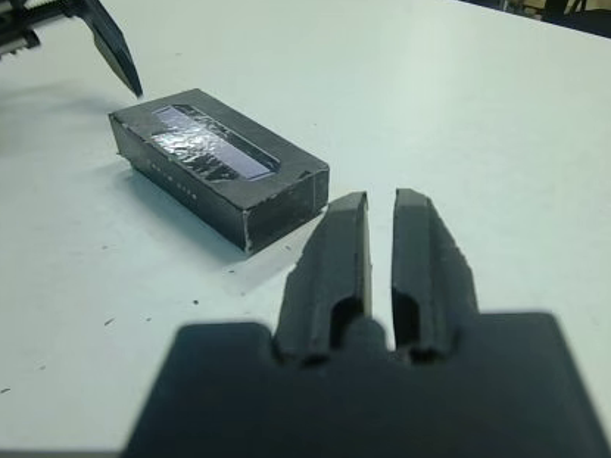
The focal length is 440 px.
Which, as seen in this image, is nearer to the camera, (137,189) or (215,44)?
(137,189)

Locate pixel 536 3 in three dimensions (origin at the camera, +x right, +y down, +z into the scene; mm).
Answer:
(1494, -1474, 2615)

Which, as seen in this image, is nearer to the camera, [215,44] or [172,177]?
[172,177]

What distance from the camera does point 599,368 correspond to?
0.156 metres

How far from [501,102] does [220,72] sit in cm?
24.3

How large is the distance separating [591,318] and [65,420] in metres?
0.200

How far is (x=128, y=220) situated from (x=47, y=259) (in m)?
0.037

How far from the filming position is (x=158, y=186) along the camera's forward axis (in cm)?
25.0

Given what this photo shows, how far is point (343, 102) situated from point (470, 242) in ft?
0.586

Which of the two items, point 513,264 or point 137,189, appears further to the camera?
point 137,189

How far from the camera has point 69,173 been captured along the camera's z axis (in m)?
0.265

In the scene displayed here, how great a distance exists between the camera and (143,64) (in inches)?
15.88

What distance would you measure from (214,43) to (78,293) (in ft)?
1.097

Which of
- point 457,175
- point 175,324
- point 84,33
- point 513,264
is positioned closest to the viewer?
point 175,324

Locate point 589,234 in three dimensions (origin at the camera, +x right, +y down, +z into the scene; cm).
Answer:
(15.4, 0.3, 21.7)

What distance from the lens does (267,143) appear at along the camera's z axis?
0.237 metres

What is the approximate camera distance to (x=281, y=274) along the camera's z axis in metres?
0.200

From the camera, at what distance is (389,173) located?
0.872 feet

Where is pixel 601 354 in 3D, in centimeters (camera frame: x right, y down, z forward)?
(11.8, 5.1, 16.0)

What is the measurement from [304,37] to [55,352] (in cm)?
40.2

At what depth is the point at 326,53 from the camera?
0.436 metres

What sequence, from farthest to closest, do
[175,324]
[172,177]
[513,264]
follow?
[172,177], [513,264], [175,324]

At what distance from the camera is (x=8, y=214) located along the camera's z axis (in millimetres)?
236
